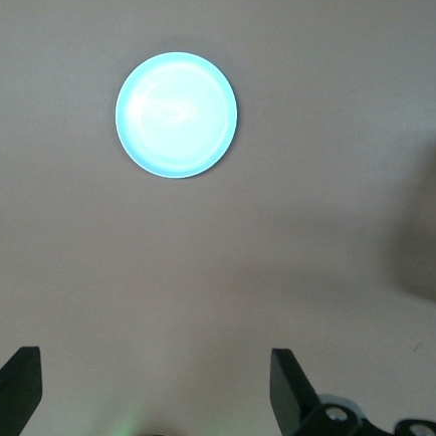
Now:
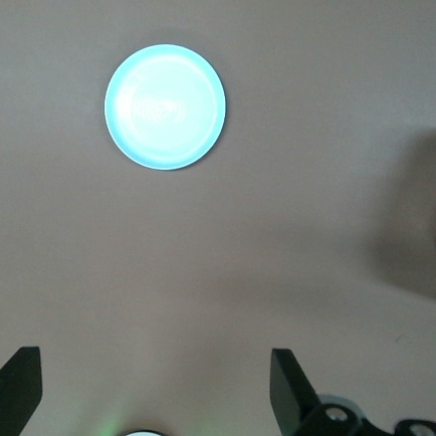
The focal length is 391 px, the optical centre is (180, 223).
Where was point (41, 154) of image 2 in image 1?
[53, 162]
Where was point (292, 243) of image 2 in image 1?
[306, 251]
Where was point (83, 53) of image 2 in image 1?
[94, 62]
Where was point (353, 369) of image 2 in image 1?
[368, 377]
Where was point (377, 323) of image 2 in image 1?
[393, 332]
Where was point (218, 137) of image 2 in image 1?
[230, 144]
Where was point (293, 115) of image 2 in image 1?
[307, 121]
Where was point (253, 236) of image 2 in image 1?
[266, 244]
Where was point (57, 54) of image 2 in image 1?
[68, 63]
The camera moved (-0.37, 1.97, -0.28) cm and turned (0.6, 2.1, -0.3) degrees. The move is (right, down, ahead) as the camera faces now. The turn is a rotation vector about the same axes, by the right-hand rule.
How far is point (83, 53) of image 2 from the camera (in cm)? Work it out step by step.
Match in image 1: (94, 62)
Lens distortion: small
With the camera's turn undone = (94, 62) rotated by (-0.6, -2.1, 0.3) degrees = (80, 65)
Parallax in y = 65 − 53 = 12 px
Pixels from centre = 65 − 223 = -158 px
Depth = (focal length × move down − pixels from centre × move ahead) ÷ parallax = (391 × 1.97 − (-158) × (-0.28)) ÷ 12 = (770.27 − 44.24) ÷ 12 = 726.03 ÷ 12 = 60.5 cm
